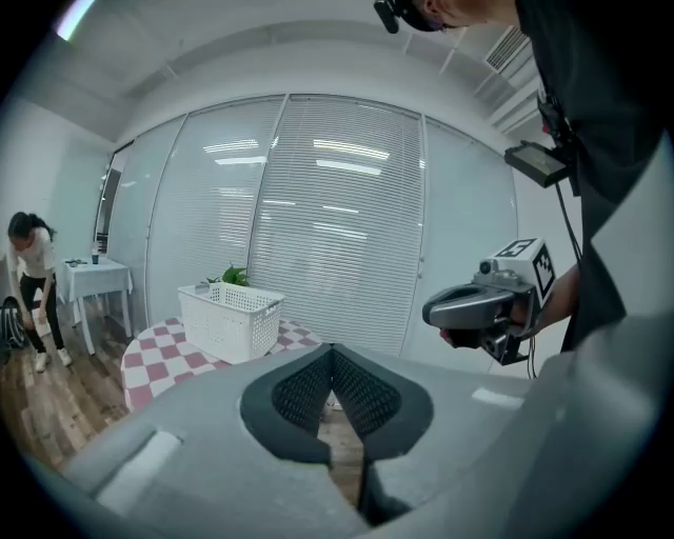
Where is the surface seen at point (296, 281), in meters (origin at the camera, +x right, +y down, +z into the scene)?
(-0.248, 0.086, 0.995)

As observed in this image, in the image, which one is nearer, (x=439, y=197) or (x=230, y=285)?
(x=230, y=285)

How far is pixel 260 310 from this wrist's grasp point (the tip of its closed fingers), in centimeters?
43.0

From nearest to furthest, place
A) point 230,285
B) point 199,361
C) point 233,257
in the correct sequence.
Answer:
point 199,361 → point 230,285 → point 233,257

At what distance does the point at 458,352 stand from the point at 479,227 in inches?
40.75

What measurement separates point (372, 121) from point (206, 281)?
1.721 meters

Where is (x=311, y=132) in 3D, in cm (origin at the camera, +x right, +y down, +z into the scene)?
(-17.6, -99.5, 94.5)

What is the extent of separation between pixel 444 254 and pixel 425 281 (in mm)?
249

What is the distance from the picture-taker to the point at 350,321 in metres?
1.005

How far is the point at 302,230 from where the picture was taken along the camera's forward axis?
982 millimetres

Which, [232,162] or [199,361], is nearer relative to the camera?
[199,361]

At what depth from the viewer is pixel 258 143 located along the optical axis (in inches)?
36.52

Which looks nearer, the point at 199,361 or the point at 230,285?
the point at 199,361

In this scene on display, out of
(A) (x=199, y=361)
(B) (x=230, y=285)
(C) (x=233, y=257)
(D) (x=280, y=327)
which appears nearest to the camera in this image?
(A) (x=199, y=361)

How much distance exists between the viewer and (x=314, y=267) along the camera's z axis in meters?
0.993

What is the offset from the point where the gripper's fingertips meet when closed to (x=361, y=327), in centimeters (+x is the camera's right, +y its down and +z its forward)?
(16.6, 34.3, 89.6)

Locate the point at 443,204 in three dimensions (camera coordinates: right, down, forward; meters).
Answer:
(0.793, -0.465, 0.987)

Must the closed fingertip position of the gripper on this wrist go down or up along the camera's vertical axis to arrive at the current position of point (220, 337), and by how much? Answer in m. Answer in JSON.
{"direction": "down", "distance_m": 0.176}

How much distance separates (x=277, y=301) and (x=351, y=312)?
1.841 ft

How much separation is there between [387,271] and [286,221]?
2.358 feet

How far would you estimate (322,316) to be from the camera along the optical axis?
1.004 meters

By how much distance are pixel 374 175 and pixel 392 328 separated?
105.2cm

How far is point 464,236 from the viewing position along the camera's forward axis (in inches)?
39.34

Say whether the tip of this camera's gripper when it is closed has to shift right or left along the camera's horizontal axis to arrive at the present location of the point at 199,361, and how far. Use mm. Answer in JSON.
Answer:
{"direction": "left", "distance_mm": 468}

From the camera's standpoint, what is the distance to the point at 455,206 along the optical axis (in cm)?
98.8

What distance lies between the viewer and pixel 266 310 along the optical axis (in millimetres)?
502

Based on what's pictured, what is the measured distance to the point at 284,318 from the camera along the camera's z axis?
1.005m
